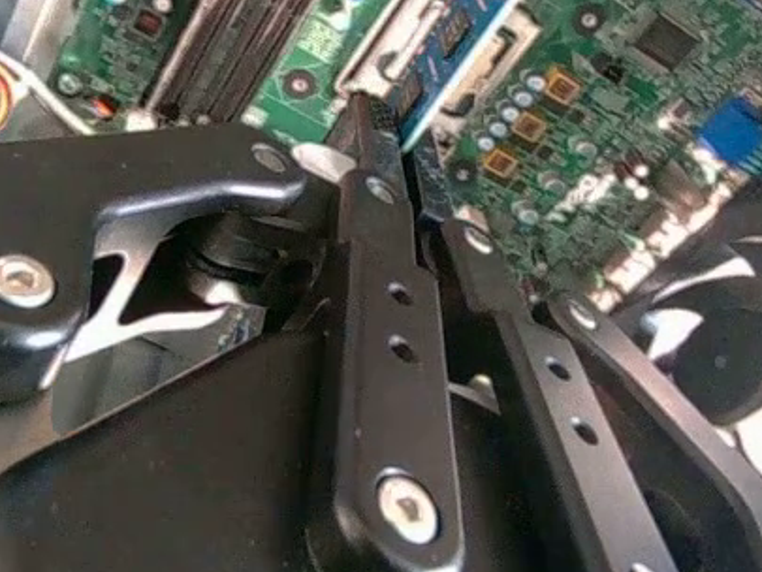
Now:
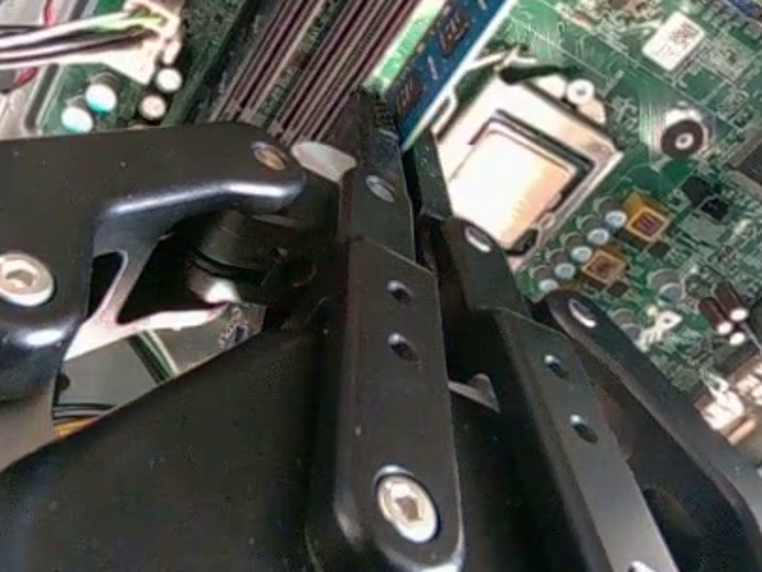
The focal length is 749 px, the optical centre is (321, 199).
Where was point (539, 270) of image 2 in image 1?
[479, 133]
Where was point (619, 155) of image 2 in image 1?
[538, 31]
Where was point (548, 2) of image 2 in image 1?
out of view
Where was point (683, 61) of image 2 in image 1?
out of view
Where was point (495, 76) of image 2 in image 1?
out of view
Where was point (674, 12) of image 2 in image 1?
out of view
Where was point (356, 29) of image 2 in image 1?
out of view
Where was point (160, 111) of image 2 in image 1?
out of view
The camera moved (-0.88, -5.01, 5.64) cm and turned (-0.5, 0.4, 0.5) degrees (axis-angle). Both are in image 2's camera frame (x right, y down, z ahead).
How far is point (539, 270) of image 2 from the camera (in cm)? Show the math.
In image 1: (479, 133)
Lens distortion: small
Corrected for the turn = (479, 133) rotated by (0.5, -0.4, -0.5) degrees = (473, 125)
Shift in y = 125 - 270 = -145 px
Pixels from centre = 125 - 199 = -74 px
Depth = (focal length * move down - pixels from centre * move ahead) / shift = (749 * (-5.01) - (-74) * 5.64) / (-145) = (-3752.49 - (-417.36)) / (-145) = -3335.13 / (-145) = 23.0 cm
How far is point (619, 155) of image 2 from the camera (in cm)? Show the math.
In image 1: (538, 31)
Lens distortion: small
Corrected for the turn = (538, 31) rotated by (0.5, -0.4, -0.5) degrees = (531, 23)
Shift in y = 23 - 155 = -132 px
Pixels from centre = 23 - 199 = -176 px
Depth = (focal length * move down - pixels from centre * move ahead) / shift = (749 * (-5.01) - (-176) * 5.64) / (-132) = (-3752.49 - (-992.64)) / (-132) = -2759.85 / (-132) = 20.9 cm
